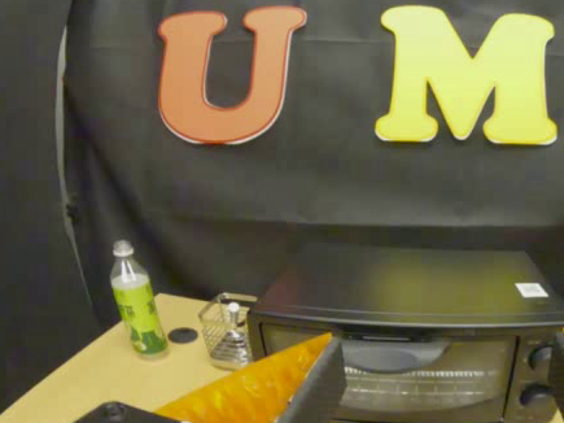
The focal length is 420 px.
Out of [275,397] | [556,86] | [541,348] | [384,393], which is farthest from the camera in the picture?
[556,86]

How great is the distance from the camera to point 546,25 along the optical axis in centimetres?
64.3

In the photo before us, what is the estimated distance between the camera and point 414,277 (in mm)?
460

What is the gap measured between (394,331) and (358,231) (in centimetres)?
39.8

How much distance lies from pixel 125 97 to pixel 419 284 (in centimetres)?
74.1

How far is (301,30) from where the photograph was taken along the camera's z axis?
0.768 m

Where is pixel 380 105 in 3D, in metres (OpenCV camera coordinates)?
(0.172, -0.221, 0.737)

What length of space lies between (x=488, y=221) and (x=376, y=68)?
38.7 centimetres

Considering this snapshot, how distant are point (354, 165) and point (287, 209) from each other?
0.503ft

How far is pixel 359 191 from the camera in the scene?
747mm

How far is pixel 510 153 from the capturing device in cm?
67.7

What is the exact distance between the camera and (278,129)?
30.74 inches

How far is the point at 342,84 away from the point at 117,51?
528mm

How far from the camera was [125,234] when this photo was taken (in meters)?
0.908

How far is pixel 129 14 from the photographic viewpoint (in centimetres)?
83.8

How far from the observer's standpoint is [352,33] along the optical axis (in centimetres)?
74.6

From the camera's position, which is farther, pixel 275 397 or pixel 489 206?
pixel 489 206

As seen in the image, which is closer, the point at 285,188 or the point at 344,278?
the point at 344,278

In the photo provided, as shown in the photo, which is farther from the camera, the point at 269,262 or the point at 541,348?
the point at 269,262

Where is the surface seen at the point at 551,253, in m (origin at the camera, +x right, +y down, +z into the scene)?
(0.492, 0.099, 0.671)

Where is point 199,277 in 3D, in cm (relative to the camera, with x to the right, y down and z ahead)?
(-17.7, 14.9, 85.5)

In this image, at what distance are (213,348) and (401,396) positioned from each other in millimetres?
310

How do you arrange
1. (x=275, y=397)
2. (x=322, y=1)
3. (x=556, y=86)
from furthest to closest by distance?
(x=322, y=1) > (x=556, y=86) > (x=275, y=397)
